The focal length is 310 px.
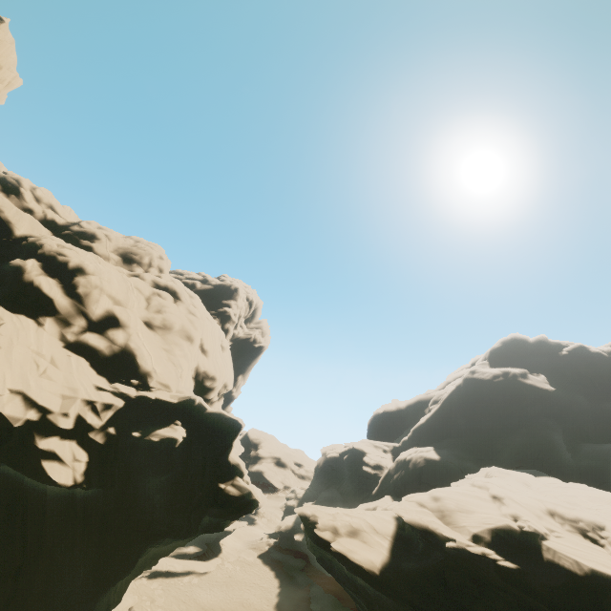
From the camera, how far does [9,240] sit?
92.0 feet

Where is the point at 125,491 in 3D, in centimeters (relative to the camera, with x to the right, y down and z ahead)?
(-970, 1001, 1647)

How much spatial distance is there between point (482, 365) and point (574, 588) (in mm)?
50737

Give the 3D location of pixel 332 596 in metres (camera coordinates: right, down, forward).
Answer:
(3.47, 37.11, 39.00)

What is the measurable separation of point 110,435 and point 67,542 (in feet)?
16.0

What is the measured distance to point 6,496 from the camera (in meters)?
14.8

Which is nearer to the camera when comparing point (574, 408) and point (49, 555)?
point (49, 555)

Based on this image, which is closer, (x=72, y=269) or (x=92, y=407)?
(x=92, y=407)

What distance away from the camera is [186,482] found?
17.5 m

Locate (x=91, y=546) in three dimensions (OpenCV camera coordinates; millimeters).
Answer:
(-10699, 12033, 15250)

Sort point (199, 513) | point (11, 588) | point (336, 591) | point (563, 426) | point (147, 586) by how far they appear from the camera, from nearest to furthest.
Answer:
point (11, 588)
point (199, 513)
point (147, 586)
point (336, 591)
point (563, 426)

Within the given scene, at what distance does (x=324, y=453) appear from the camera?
74188 millimetres

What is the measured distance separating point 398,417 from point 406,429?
3214 millimetres

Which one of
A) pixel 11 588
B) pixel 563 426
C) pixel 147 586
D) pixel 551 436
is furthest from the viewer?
pixel 563 426

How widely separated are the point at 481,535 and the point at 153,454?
21360 mm

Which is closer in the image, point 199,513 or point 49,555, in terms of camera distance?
point 49,555

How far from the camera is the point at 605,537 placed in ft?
66.4

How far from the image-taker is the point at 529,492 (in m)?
25.9

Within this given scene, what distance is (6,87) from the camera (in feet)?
68.6

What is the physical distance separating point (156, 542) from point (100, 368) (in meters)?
11.2

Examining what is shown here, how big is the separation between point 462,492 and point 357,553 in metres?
9.79

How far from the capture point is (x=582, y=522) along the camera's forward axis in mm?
21516

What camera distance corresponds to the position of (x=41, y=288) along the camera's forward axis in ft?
72.1
